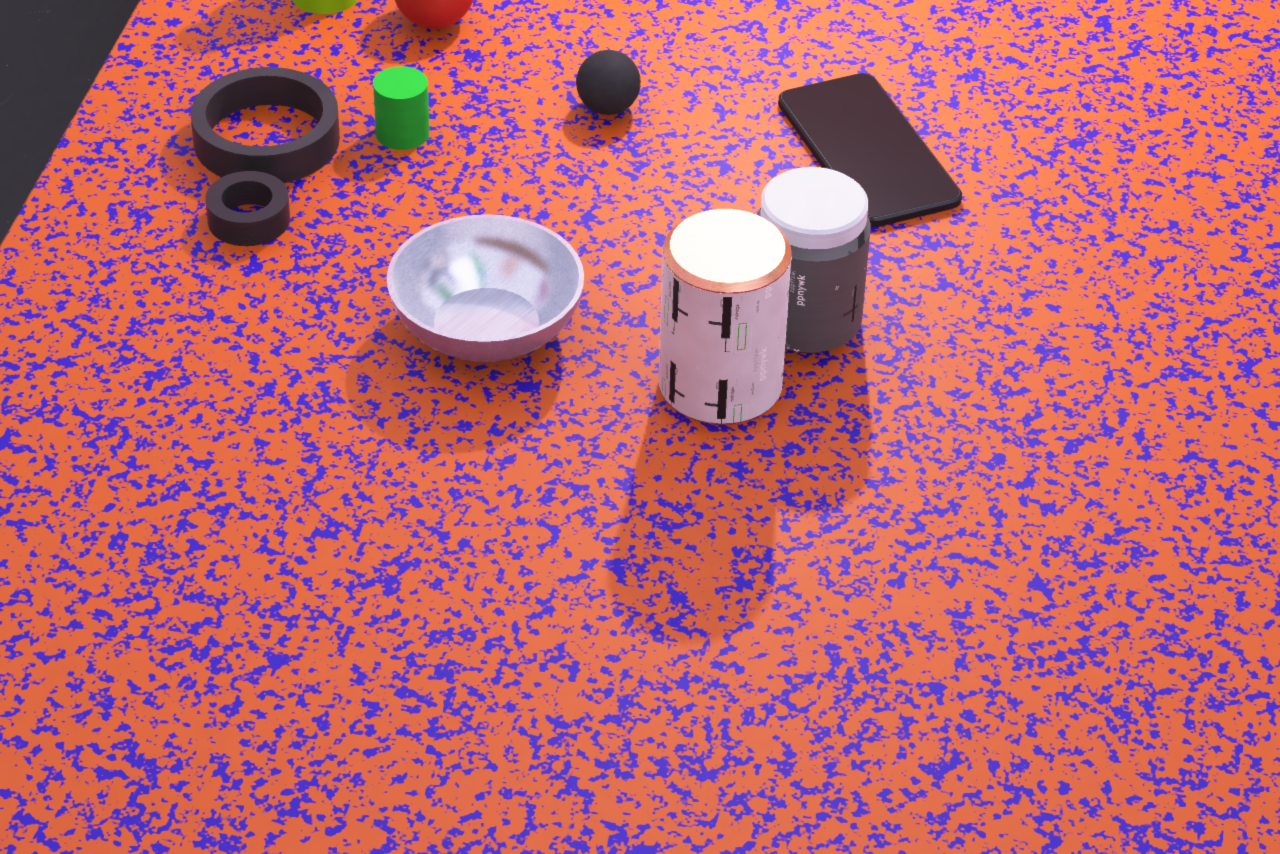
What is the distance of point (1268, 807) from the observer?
157.8cm

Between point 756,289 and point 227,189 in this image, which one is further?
point 227,189

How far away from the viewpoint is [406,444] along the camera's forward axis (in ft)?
5.796

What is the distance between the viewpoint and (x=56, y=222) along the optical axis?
1.910m

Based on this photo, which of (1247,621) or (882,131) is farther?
(882,131)

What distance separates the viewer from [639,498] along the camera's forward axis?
173.7 cm

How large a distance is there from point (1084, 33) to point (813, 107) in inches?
8.54

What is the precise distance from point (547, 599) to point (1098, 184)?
516 mm

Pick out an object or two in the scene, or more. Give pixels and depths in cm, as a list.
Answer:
- phone (870, 147): 197.0 cm
- can (723, 316): 172.2 cm

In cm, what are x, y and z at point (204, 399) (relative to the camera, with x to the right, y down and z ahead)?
(-25.8, -1.6, 179.1)

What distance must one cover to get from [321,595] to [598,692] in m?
0.169

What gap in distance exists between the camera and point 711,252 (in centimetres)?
172.9

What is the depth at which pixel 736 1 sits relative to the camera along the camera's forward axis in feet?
6.898

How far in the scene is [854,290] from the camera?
1806 mm

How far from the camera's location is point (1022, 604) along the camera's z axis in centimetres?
168.2

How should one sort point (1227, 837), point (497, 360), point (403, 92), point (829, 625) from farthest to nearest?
point (403, 92) > point (497, 360) > point (829, 625) > point (1227, 837)

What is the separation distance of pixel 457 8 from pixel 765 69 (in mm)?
212

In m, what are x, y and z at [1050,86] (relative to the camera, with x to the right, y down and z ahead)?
(0.277, -0.230, 2.037)
